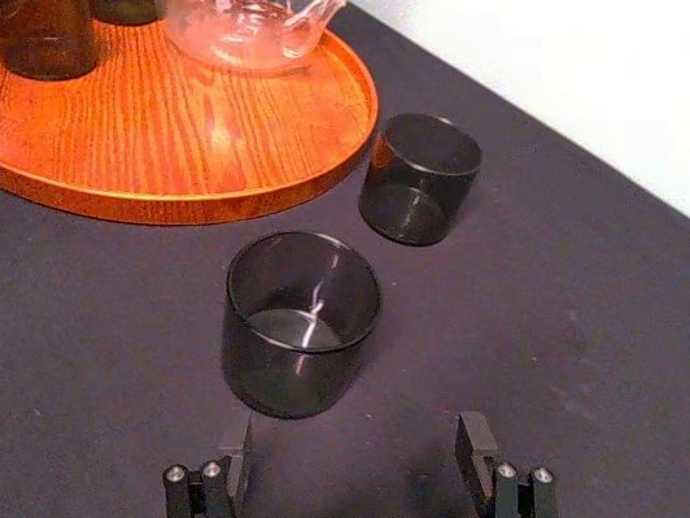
Check whether the distance from the camera to the spot at x=388, y=205 is below 9 inches. no
What's the distance to the spot at x=503, y=35 from the camera position? 20 inches
So how far is the spot at x=516, y=501 from the spot at x=503, y=35? 19 inches
What is the distance between the camera and the spot at x=217, y=231? 12 inches
Tell me the depth offset from the spot at x=160, y=438 to the spot at x=684, y=243. 8 inches
Check which of the spot at x=688, y=218 and the spot at x=516, y=501 is farther from the camera. the spot at x=688, y=218
